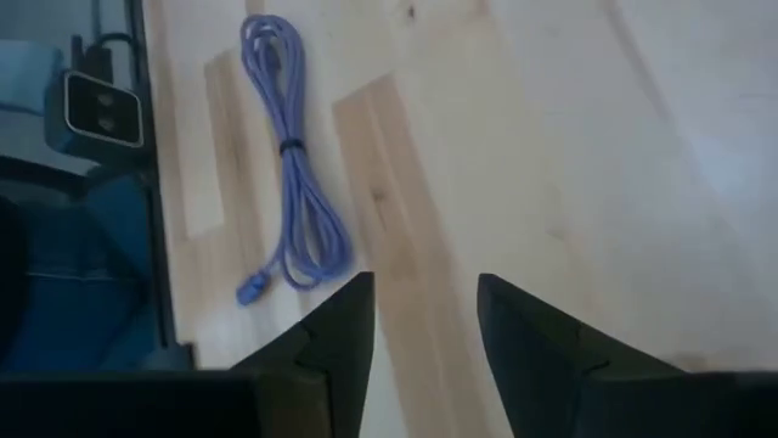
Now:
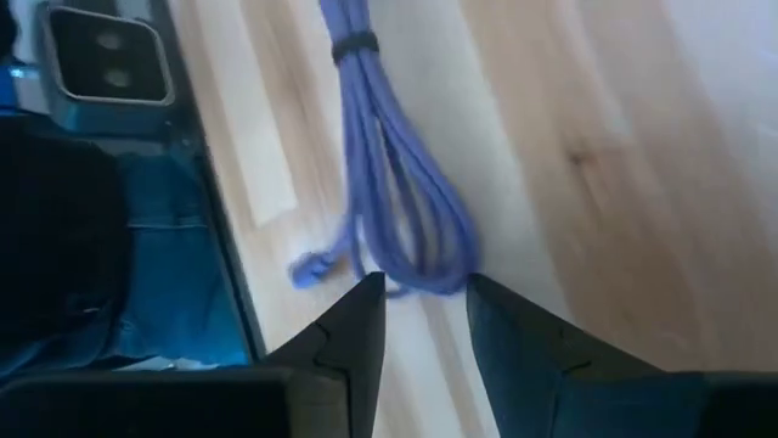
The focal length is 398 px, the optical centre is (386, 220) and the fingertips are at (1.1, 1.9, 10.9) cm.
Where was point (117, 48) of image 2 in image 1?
[110, 105]
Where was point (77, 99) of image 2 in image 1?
[74, 131]
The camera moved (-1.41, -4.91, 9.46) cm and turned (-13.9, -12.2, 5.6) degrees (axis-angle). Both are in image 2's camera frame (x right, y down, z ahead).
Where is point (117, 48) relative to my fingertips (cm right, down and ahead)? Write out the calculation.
Match in image 1: (110, 105)
Lens distortion: small
Without the rotation = (110, 105) rotated by (13.9, 12.2, -5.6) degrees = (189, 36)
Shift in x = 189 - 117 = 72 px
Pixels from centre = 189 - 386 = -197 px
Depth = (focal length · move right - pixels from centre · move ahead) / shift = (398 · (-1.41) - (-197) · 9.46) / 72 = (-561.18 - (-1863.62)) / 72 = 1302.44 / 72 = 18.1 cm
Right of the camera ≈ -12.4 cm
Down from the camera ≈ -7.9 cm
Offset = (right, down, depth) - fingertips = (-12.4, -7.9, 18.1) - (1.1, 1.9, 10.9) = (-13.5, -9.8, 7.2) cm
Between the fingers? no
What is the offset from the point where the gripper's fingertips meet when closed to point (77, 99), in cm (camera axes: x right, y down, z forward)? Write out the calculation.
Match in image 1: (74, 131)
Lens distortion: small
Without the rotation = (74, 131) rotated by (13.9, 12.2, -5.6) degrees = (166, 68)
Shift in x = 166 - 77 = 89 px
Pixels from centre = 166 - 386 = -220 px
Depth = (focal length · move right - pixels from centre · move ahead) / shift = (398 · (-1.41) - (-220) · 9.46) / 89 = (-561.18 - (-2081.2)) / 89 = 1520.02 / 89 = 17.1 cm
Right of the camera ≈ -13.4 cm
Down from the camera ≈ -5.3 cm
Offset = (right, down, depth) - fingertips = (-13.4, -5.3, 17.1) - (1.1, 1.9, 10.9) = (-14.5, -7.2, 6.2) cm
Between the fingers? no
